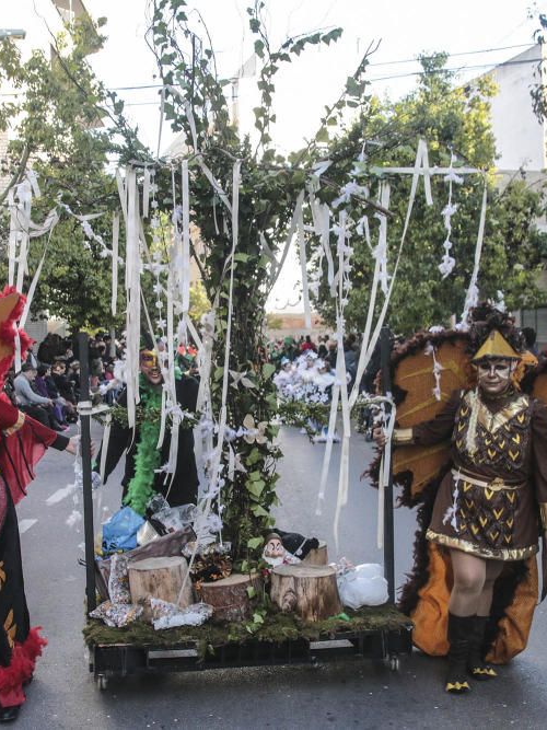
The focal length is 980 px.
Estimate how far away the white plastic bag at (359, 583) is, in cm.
503.1
